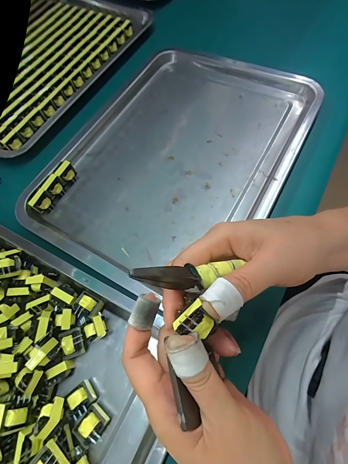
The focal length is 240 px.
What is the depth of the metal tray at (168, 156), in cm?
33.2
